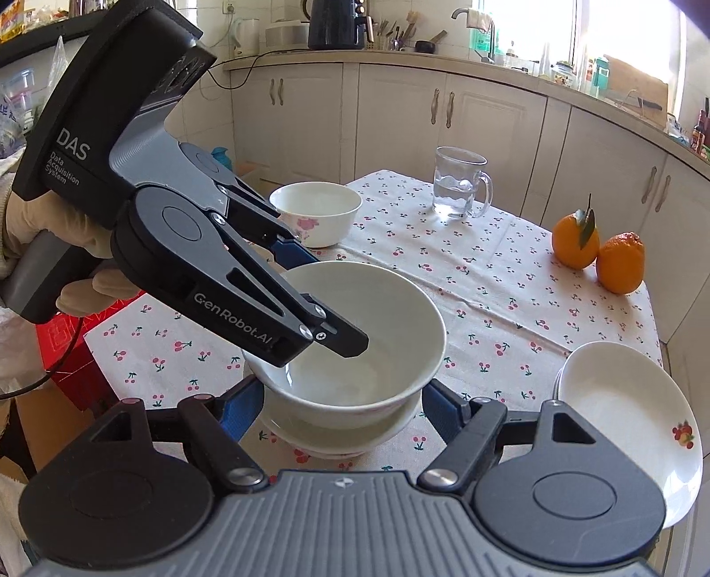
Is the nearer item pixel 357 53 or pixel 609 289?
pixel 609 289

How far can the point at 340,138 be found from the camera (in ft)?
4.410

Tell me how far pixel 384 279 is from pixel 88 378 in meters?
0.371

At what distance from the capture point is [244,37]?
1.265 metres

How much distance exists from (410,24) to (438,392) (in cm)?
179.1

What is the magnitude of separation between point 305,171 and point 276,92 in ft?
1.480

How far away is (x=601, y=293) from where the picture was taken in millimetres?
360

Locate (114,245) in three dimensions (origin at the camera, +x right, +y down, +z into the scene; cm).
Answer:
(-7.3, -1.9, 8.6)

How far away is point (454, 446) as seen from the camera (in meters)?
0.068

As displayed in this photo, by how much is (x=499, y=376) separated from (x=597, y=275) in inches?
11.30

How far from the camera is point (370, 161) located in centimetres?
132.8

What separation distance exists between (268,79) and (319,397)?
66.81 inches

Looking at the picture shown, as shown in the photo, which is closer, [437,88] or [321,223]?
[321,223]

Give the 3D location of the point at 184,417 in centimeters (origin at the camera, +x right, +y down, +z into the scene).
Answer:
(-4.4, 3.1, 7.9)

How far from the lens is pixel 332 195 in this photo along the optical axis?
41.3 cm

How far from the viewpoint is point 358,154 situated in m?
1.340

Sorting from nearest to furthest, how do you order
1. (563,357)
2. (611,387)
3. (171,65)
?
(171,65) < (611,387) < (563,357)

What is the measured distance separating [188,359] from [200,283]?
0.196 meters

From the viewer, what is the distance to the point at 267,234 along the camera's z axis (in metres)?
0.200

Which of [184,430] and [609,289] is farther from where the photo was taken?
[609,289]

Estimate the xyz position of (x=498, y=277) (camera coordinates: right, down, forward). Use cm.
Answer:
(18.8, -3.4, 36.8)

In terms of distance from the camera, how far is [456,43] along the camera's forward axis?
1156 millimetres

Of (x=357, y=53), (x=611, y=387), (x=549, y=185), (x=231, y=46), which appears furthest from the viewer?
(x=231, y=46)
